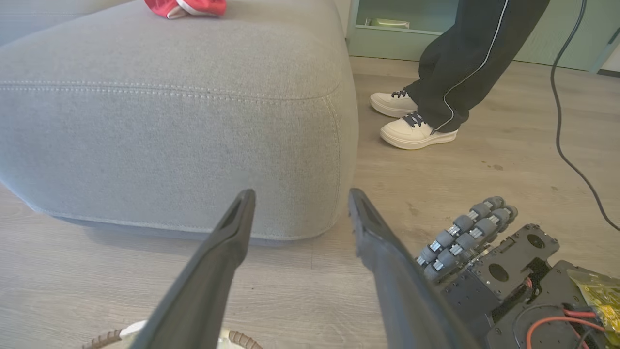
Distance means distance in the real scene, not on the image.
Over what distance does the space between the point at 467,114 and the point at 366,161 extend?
1.172 feet

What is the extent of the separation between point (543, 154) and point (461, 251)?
82.4cm

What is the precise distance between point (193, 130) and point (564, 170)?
43.49 inches

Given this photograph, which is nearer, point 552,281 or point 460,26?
point 552,281

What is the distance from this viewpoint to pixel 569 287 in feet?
1.042

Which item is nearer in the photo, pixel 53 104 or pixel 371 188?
pixel 53 104

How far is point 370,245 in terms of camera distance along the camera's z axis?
0.081 metres

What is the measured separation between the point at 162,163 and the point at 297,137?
0.555 feet

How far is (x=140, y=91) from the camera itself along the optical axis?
0.256m

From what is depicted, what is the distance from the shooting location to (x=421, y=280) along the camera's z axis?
0.063 meters

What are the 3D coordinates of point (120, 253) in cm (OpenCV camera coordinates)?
(-37.8, 17.2, 46.5)

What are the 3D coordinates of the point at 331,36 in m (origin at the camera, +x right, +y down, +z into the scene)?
(0.038, -0.221, 0.396)

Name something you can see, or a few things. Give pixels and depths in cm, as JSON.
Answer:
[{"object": "seat", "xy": [169, 121], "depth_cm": 26.3}]

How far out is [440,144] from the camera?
0.824 meters

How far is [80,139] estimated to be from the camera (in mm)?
279

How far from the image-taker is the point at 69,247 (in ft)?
1.525

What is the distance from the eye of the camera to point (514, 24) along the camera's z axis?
514mm

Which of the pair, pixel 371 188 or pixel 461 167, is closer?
pixel 371 188
